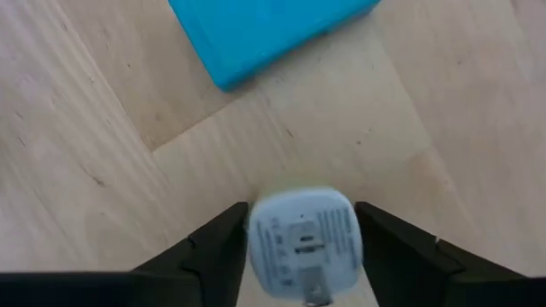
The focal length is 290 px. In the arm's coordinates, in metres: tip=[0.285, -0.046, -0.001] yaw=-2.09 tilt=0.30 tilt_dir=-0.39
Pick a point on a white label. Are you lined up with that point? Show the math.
White label: at (304, 250)
Spot straight below the gripper: (301, 212)
Error right in the picture ≈ -0.001 m
Error up in the picture ≈ -0.003 m
Picture right, in the arm's axes = (cos(yaw), sin(yaw)) = (cos(-2.09), sin(-2.09)) = (-0.496, -0.868)
Picture up, in the arm's axes = (-sin(yaw), cos(yaw)) = (0.868, -0.496)
Move = error right × picture right + error up × picture up = -0.001 × (-0.496, -0.868) + (-0.003) × (0.868, -0.496) = (-0.002, 0.002) m
Target = tip + move = (0.285, -0.046) + (-0.002, 0.002) = (0.283, -0.044) m
Distance to move = √((-0.002)² + 0.002²) = 0.003 m
Lined up (within 0.02 m)? 0.003 < 0.02, so yes
